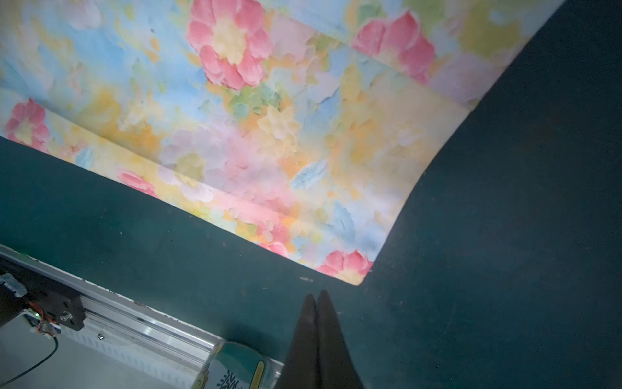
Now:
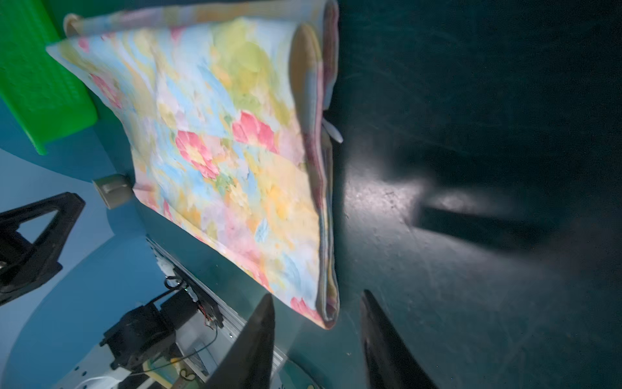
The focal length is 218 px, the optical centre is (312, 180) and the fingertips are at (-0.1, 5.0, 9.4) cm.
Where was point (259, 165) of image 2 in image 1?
[364, 91]
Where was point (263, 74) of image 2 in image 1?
out of view
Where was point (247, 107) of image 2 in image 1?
[419, 10]
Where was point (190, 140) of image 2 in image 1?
[242, 13]
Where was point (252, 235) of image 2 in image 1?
[286, 179]
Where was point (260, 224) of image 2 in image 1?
[311, 166]
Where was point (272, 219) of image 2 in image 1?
[338, 162]
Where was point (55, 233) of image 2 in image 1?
out of view
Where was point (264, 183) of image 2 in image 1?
[354, 116]
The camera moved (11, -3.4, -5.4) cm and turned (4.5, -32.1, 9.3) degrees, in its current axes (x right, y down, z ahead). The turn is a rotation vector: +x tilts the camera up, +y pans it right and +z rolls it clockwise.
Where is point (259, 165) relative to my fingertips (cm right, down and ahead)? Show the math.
In image 1: (364, 91)
Lens distortion: small
With the camera's turn undone = (364, 91) rotated by (-4.5, 32.1, -9.3) degrees = (505, 63)
Shift in x = 505 - 259 = 246 px
Pixels from centre = 505 - 312 = 193 px
Depth = (focal length * move right - pixels from centre * move ahead) / shift = (218 * 11 - 193 * (-5.4)) / 246 = (2398 - (-1042.2)) / 246 = 3440.2 / 246 = 14.0 cm
Right of the camera = (x - centre x) * depth / focal length = (259 - 312) * 14.0 / 218 = -3.4 cm
Down from the camera = (y - centre y) * depth / focal length = (165 - 180) * 14.0 / 218 = -1.0 cm
Offset = (right, down, depth) - fingertips = (-3.4, -1.0, 14.0) - (-0.1, 5.0, 9.4) = (-3.3, -6.0, 4.6) cm
Between the fingers? no
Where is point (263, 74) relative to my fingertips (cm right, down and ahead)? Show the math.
In image 1: out of view, so can't triangulate
Estimated depth ≈ 9.2 cm
Right of the camera ≈ -2.1 cm
Down from the camera ≈ -4.2 cm
Offset = (right, down, depth) - fingertips = (-2.1, -4.2, 9.2) - (-0.1, 5.0, 9.4) = (-2.0, -9.2, -0.2) cm
Between the fingers? no
